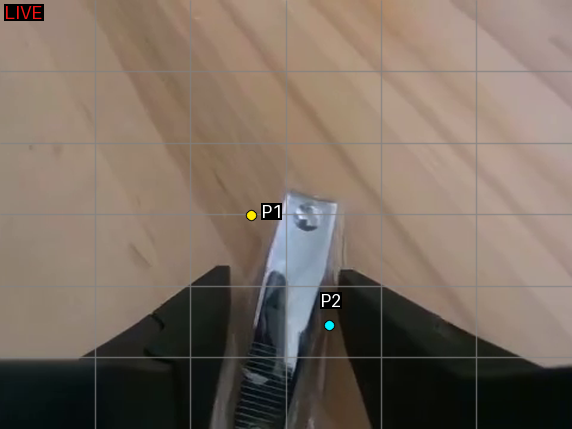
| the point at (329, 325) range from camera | 109 mm |
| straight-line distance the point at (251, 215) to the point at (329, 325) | 39 mm |
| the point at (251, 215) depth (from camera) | 119 mm |
